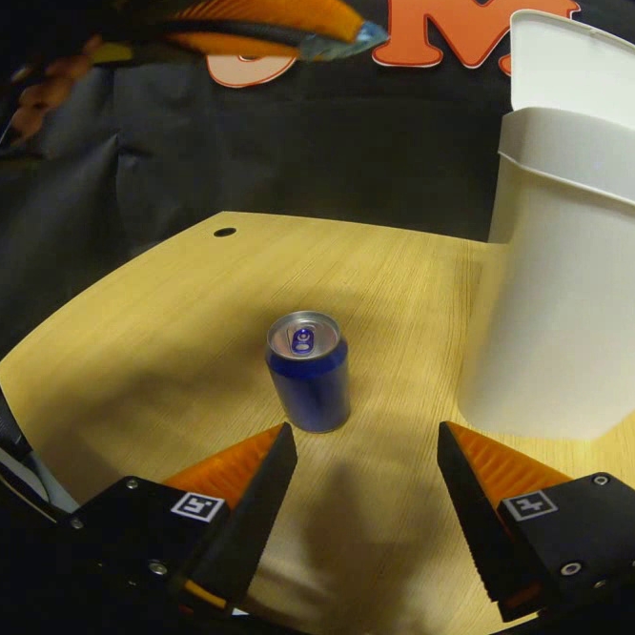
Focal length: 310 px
Determine whether the blue can is narrower than 1 inch. No
Depth estimate for the blue can, please. Measure in inches. Just the number. 8.3
